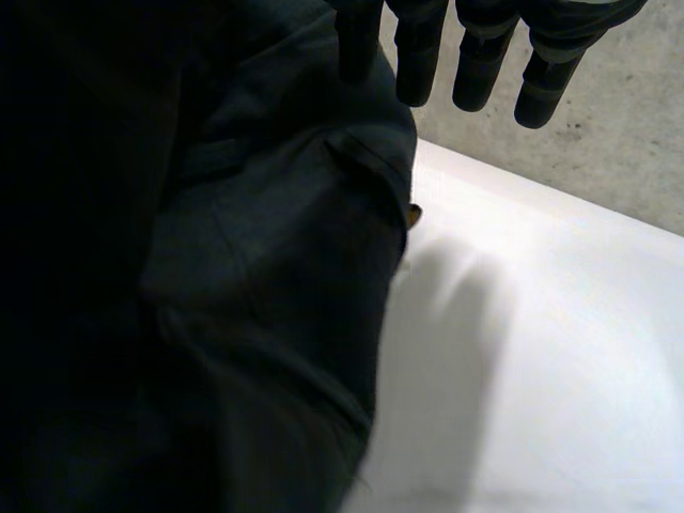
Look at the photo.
Q1. The surface at (672, 108) is how far from the camera in inches? Reply in plain English.
A1. The scene depth at the surface at (672, 108) is 17.8 in.

Q2. Is the surface at (662, 176) less than 8 in away from where the picture was taken?
A2. No

Q3. Tell me the distance from the viewpoint to the surface at (523, 137). Give it in inches. Reply in plain English.
A3. Looking through the camera, the surface at (523, 137) is about 21.0 in away.

Q4. Please tell me the depth of the surface at (623, 58) as seen from the camera. Give it in inches. Reply in plain English.
A4. The distance from the camera to the surface at (623, 58) is 18.1 in.

